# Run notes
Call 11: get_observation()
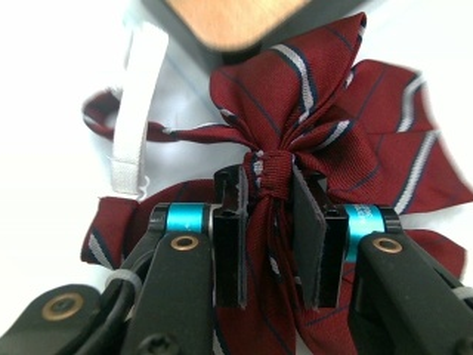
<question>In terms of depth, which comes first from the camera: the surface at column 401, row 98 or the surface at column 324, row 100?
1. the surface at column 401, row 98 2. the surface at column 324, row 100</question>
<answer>2</answer>
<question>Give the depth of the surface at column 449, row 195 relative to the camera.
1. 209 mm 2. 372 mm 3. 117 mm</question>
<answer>3</answer>
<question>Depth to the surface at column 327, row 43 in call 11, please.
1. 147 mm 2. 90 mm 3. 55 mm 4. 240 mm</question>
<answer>2</answer>
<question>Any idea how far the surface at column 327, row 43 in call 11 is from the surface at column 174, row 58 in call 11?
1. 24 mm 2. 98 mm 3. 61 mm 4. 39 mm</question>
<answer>2</answer>
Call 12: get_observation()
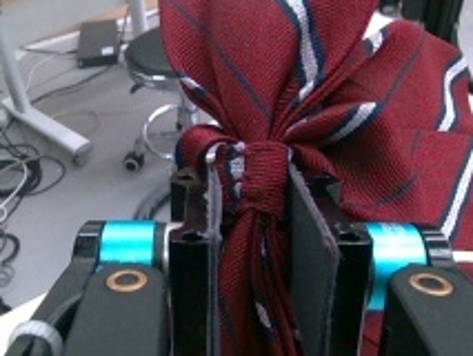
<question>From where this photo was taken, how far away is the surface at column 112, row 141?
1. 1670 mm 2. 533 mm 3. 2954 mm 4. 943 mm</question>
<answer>1</answer>
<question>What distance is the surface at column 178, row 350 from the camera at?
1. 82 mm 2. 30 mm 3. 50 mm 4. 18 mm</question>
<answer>1</answer>
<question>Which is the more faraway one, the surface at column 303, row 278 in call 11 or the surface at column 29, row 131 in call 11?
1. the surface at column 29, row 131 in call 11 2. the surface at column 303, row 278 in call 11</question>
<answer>1</answer>
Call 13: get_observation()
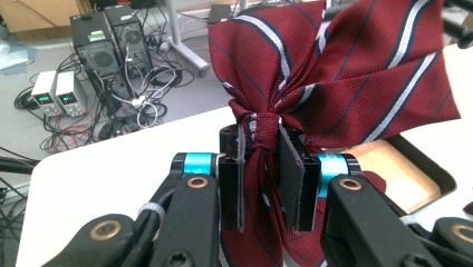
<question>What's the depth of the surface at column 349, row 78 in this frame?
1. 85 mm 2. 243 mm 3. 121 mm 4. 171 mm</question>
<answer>1</answer>
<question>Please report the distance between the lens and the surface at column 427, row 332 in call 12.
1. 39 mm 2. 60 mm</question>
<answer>2</answer>
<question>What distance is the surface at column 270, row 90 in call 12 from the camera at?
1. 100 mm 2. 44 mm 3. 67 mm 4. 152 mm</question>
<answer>1</answer>
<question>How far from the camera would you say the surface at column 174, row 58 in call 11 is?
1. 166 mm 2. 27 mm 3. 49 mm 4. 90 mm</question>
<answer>1</answer>
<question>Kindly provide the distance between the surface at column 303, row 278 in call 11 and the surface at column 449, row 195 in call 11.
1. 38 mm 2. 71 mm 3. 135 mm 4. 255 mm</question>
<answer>2</answer>
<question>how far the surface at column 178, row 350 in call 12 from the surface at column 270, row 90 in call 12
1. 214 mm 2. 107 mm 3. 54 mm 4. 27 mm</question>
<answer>3</answer>
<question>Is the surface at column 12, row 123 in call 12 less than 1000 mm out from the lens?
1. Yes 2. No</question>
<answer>2</answer>
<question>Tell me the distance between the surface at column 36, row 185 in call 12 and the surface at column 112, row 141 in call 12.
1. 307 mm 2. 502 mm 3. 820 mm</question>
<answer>1</answer>
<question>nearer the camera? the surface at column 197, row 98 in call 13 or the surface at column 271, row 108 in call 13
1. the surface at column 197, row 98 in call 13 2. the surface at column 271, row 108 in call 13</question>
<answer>2</answer>
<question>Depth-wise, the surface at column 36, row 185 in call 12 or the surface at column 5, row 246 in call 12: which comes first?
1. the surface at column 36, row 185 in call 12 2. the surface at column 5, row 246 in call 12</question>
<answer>2</answer>
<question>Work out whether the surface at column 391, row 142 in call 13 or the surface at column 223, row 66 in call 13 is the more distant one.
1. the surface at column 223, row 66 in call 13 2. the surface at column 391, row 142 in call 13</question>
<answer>2</answer>
